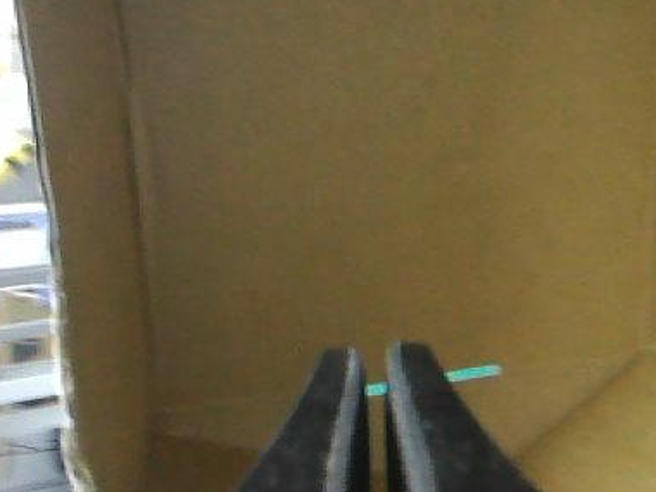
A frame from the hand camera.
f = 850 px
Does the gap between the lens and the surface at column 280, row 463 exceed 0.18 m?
No
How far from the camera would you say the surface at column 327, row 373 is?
That's 0.109 m.
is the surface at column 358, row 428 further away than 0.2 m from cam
No
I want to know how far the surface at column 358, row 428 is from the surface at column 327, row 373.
Straight line: 0.013 m.
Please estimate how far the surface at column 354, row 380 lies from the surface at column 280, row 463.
Best guess: 0.020 m.
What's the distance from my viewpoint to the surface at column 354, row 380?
Maybe 0.106 m.
